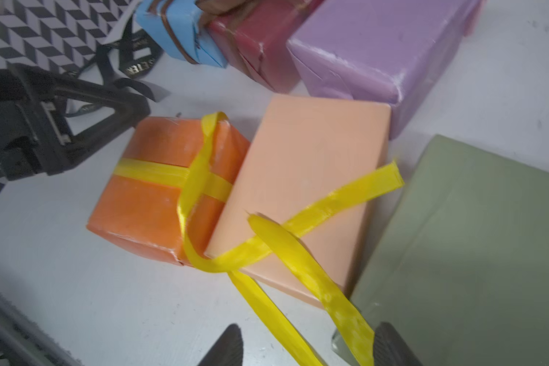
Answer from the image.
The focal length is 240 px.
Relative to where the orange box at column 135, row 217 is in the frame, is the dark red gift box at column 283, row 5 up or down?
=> Up
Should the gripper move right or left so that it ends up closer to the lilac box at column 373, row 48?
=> Right
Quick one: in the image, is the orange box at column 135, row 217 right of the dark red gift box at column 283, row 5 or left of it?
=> Left
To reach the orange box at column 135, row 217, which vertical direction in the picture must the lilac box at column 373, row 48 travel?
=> Down
